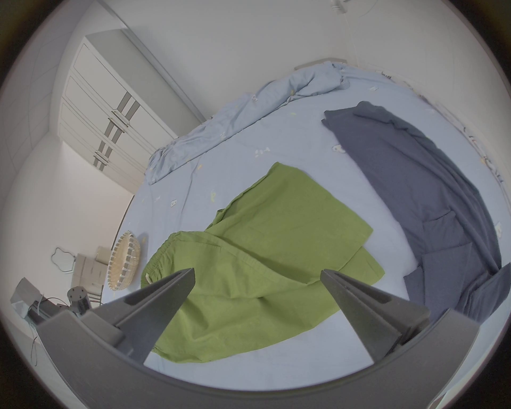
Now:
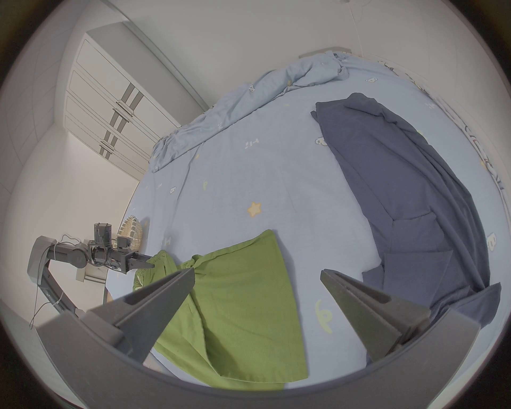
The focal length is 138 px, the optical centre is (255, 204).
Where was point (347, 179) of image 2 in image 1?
[372, 186]
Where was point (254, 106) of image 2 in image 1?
[258, 115]
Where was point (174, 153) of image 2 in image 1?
[172, 164]
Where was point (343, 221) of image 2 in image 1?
[376, 228]
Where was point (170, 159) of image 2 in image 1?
[168, 171]
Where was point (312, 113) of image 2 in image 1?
[323, 121]
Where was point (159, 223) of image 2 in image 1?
[160, 239]
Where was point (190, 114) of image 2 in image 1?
[187, 126]
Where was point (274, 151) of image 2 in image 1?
[290, 159]
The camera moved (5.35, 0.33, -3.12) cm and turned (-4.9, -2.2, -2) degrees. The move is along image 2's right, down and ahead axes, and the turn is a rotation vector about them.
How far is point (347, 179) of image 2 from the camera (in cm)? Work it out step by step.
Match in image 1: (372, 186)
Lens distortion: too large to triangulate
Estimated depth ~ 22.2 cm
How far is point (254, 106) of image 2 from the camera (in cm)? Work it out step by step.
Match in image 1: (258, 115)
Lens distortion: too large to triangulate
Estimated depth ~ 52.8 cm
